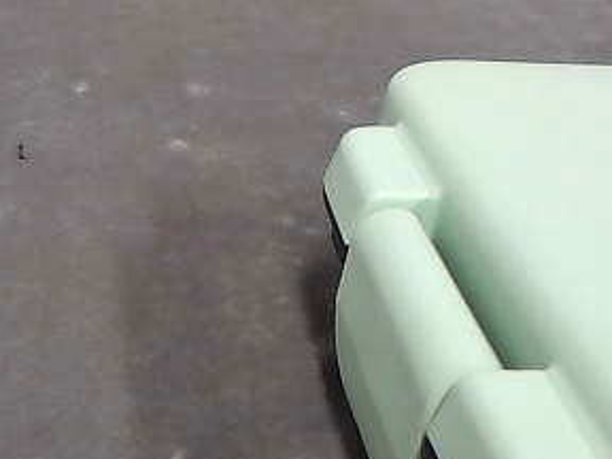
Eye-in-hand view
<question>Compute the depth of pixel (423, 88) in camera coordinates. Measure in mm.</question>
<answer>333</answer>
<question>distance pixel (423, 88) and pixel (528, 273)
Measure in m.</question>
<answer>0.107</answer>
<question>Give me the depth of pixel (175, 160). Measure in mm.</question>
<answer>452</answer>
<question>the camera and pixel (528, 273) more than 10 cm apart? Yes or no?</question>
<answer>yes</answer>
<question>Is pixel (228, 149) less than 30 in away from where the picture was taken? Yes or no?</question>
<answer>yes</answer>
